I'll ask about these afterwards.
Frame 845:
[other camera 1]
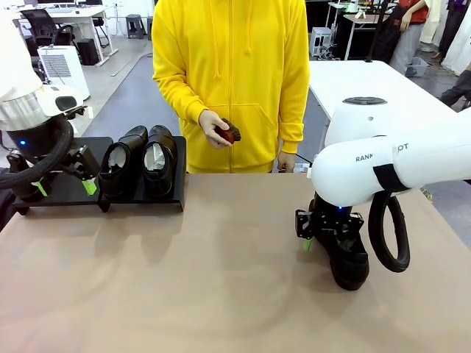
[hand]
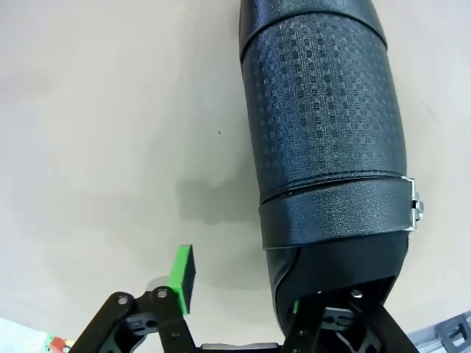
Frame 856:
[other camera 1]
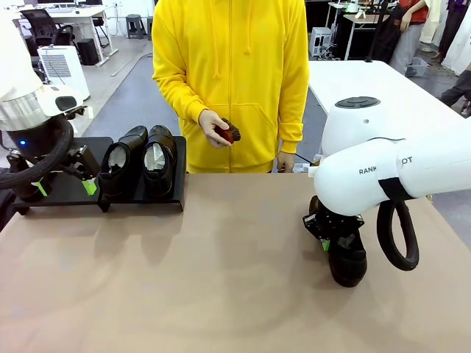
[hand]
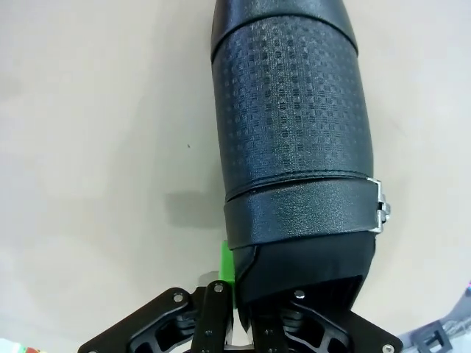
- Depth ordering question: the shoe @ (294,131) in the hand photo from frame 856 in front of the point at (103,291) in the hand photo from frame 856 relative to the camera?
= Yes.
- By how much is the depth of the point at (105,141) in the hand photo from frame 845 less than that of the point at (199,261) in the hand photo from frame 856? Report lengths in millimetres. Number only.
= 39
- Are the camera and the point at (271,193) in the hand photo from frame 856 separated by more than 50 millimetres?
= Yes.
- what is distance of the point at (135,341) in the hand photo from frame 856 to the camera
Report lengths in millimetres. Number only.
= 79
